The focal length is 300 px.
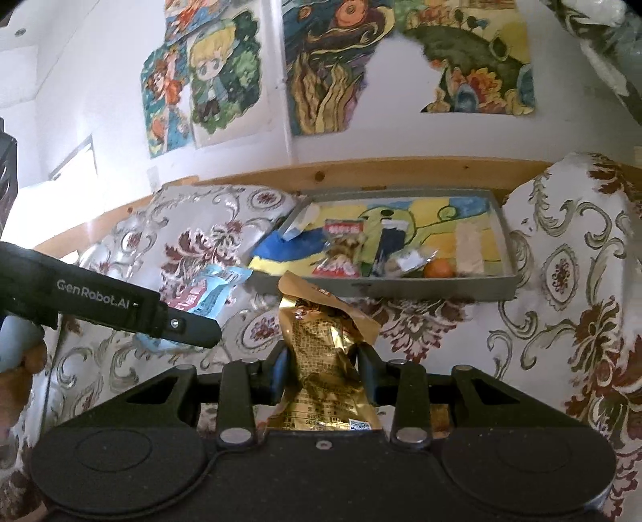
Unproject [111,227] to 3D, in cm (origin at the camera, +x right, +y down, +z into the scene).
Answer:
(-50.8, -11.8, 57.9)

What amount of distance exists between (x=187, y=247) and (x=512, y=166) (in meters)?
0.583

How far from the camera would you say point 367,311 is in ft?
1.150

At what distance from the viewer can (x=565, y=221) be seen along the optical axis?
0.893 ft

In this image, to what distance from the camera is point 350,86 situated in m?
0.533

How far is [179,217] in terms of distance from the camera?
0.514 meters

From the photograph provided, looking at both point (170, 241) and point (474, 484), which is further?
point (170, 241)

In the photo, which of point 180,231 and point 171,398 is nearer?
point 171,398

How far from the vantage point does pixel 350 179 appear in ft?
1.837

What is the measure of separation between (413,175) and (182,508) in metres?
0.557

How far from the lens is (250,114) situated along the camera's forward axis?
2.107 ft

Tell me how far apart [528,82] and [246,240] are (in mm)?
620

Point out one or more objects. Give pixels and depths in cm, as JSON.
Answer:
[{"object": "small orange", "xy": [439, 268], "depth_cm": 32.2}, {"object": "blue packet", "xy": [212, 292], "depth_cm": 19.5}, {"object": "tray", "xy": [401, 287], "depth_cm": 33.1}, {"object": "wooden rail", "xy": [361, 171], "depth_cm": 54.5}, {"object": "crinkled gold snack packet", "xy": [321, 353], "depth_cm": 13.0}]

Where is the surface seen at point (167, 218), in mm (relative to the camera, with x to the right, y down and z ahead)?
(-300, -112, 512)

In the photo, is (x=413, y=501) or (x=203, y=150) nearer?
(x=413, y=501)

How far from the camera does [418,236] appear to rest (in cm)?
44.4

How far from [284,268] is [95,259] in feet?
1.225

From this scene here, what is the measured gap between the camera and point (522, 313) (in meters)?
0.279
